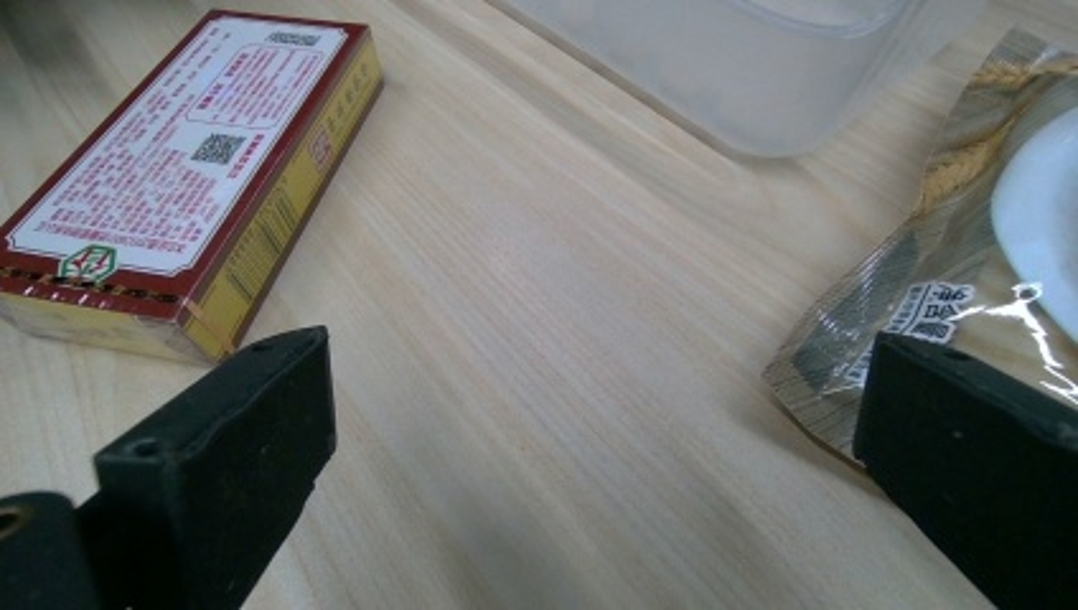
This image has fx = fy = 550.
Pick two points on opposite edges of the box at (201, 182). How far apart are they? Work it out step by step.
Physical span ≈ 6.3 cm
Edge pixels: (101, 127), (297, 236)
Span in the image = √((297 − 101)² + (236 − 127)²) = 224 px
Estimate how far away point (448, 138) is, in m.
0.189
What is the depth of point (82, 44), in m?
0.223
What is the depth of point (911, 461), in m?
0.077
